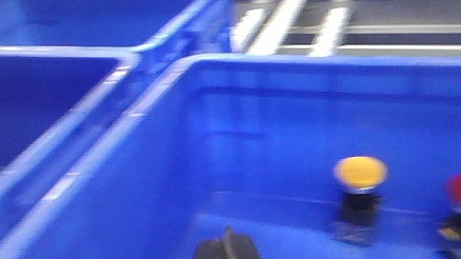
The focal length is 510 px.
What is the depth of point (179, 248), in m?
0.47
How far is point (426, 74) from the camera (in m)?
0.41
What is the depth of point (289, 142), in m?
0.48
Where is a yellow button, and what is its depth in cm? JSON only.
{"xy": [359, 173], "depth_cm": 42.4}
